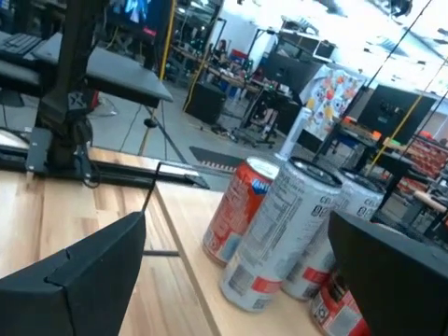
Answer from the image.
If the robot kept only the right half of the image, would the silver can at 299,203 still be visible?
yes
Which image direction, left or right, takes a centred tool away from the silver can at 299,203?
left
